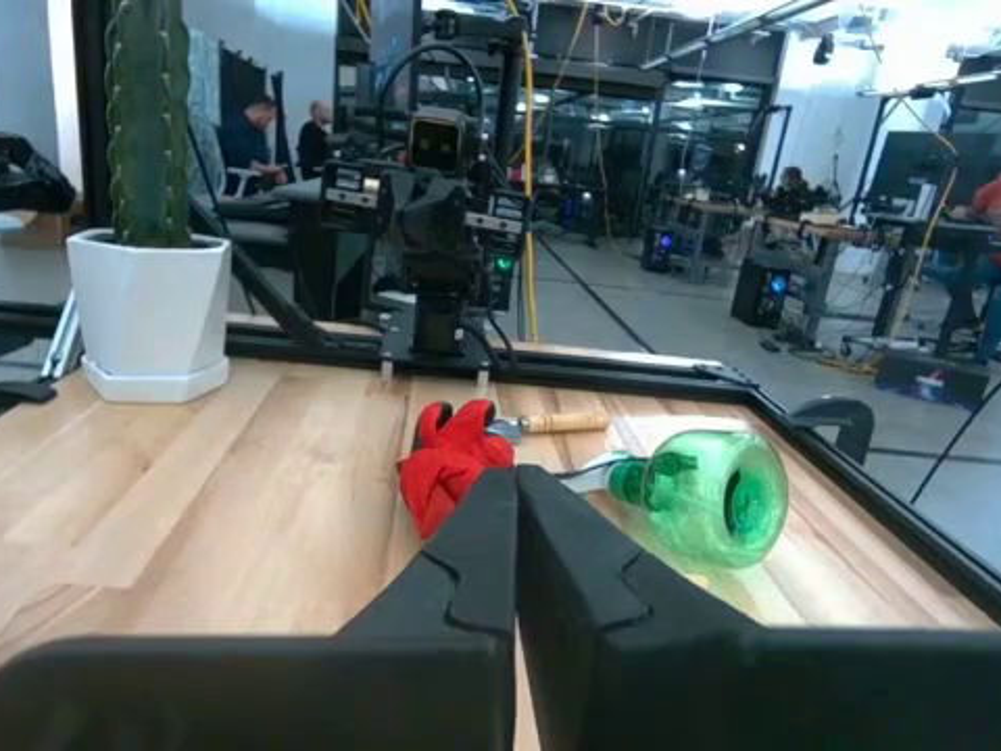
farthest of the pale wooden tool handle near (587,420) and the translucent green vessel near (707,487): the pale wooden tool handle
